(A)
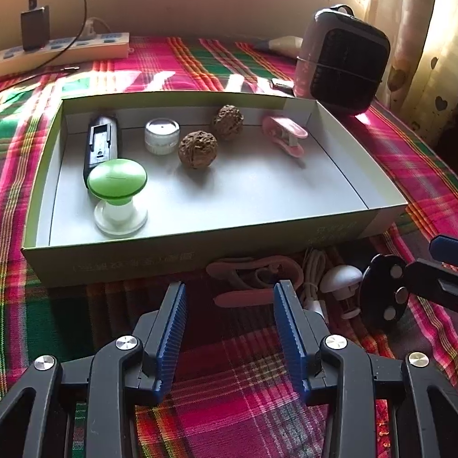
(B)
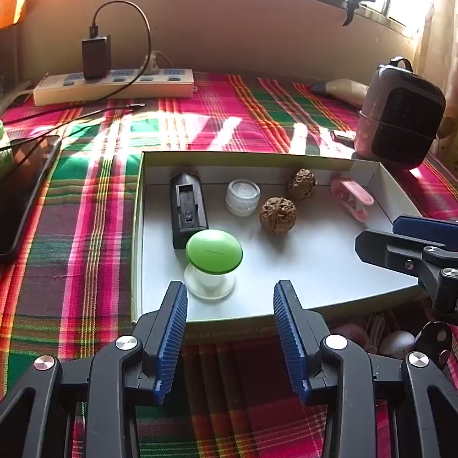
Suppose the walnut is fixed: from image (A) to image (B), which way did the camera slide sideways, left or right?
Left.
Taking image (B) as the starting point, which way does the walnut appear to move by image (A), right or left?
Left.
